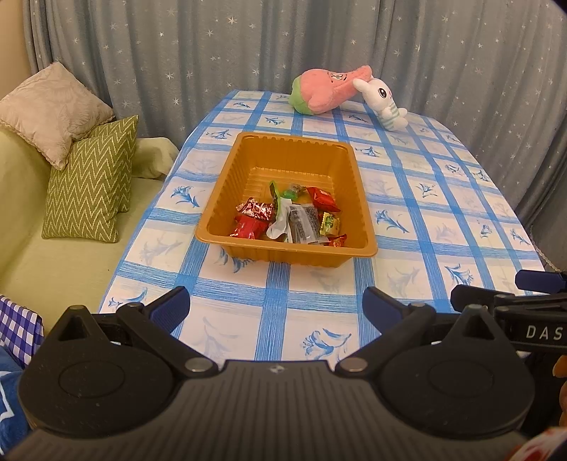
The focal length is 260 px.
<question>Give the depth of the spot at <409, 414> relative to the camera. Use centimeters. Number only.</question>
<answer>3.9</answer>
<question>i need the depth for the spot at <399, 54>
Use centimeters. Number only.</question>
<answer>71.8</answer>
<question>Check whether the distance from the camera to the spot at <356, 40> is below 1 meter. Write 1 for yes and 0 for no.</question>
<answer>1</answer>
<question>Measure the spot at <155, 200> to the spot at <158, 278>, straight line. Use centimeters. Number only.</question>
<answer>16.5</answer>
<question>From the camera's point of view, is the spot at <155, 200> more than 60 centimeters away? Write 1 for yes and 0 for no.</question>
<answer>0</answer>
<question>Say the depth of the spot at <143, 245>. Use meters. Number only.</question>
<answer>0.358</answer>
